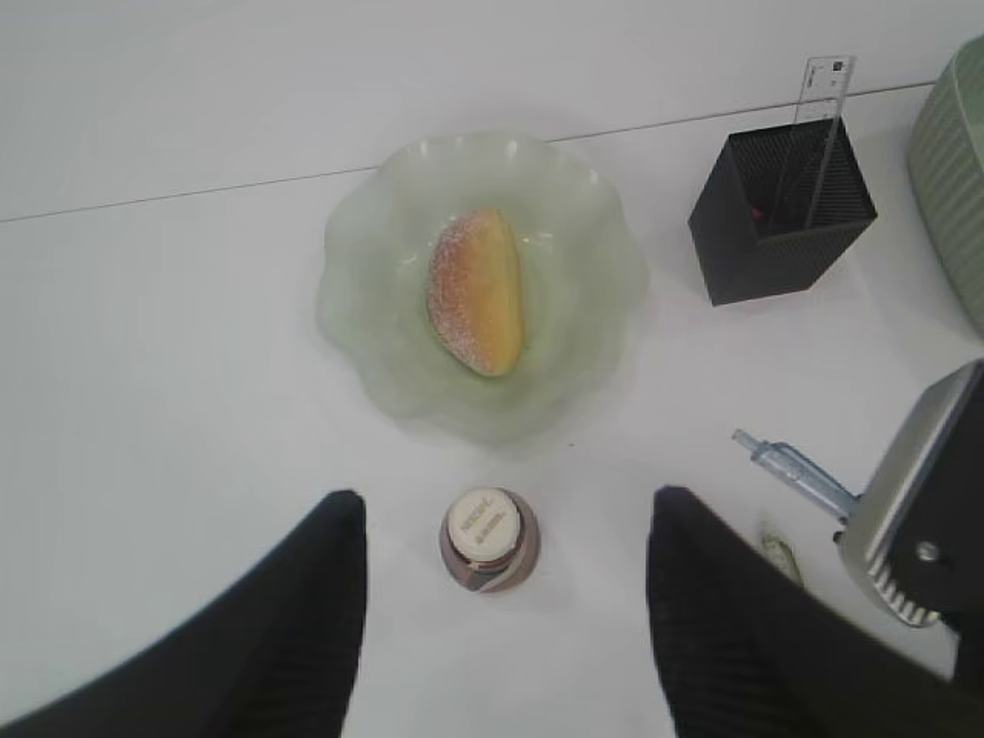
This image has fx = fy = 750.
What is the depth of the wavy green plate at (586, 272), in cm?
51.4
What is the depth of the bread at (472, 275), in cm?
50.8
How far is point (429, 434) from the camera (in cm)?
52.1
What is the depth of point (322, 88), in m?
0.620
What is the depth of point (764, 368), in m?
0.530
